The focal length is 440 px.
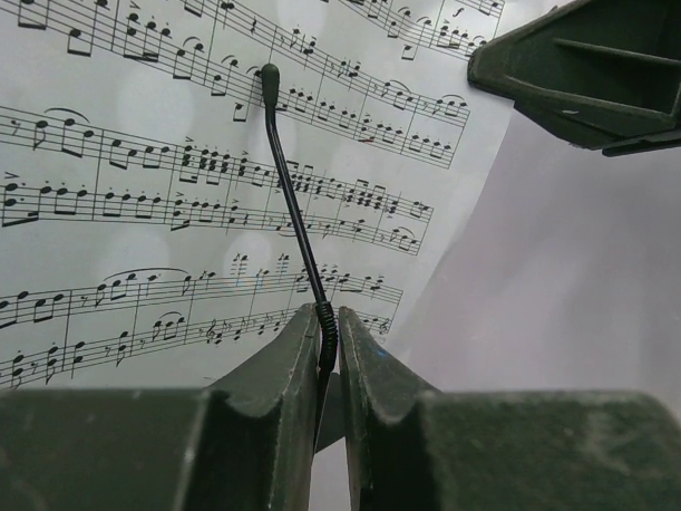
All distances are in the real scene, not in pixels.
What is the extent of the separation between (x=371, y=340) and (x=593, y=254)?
31.3cm

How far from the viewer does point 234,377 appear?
8.5 cm

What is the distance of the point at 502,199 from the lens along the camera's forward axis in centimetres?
35.5

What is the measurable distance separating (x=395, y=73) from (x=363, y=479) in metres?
0.15

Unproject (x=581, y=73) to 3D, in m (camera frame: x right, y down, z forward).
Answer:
(0.096, -0.072, 0.174)

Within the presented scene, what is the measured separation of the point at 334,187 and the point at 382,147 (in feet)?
0.09

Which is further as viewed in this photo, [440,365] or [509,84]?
[440,365]

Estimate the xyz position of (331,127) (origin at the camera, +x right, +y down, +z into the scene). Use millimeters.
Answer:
(-3, -49, 169)

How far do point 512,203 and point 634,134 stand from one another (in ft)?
0.57

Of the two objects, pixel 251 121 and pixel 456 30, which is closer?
pixel 251 121

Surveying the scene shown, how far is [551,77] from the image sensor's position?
0.17 meters

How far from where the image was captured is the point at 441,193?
7.54 inches

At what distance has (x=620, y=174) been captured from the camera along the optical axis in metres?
0.34

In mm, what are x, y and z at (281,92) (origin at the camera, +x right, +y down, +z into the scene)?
(-20, -56, 151)

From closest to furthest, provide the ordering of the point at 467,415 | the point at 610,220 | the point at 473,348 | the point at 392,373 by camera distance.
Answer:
the point at 467,415
the point at 392,373
the point at 610,220
the point at 473,348

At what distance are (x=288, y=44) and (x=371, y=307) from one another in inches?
4.56

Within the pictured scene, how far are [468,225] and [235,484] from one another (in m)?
0.34

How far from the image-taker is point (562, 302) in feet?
1.20

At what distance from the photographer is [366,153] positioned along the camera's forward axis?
0.596 ft

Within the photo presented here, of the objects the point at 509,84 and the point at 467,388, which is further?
the point at 467,388

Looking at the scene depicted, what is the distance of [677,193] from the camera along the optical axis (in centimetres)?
33.7

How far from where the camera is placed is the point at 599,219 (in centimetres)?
34.5

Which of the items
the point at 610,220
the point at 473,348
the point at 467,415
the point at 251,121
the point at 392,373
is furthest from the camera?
the point at 473,348
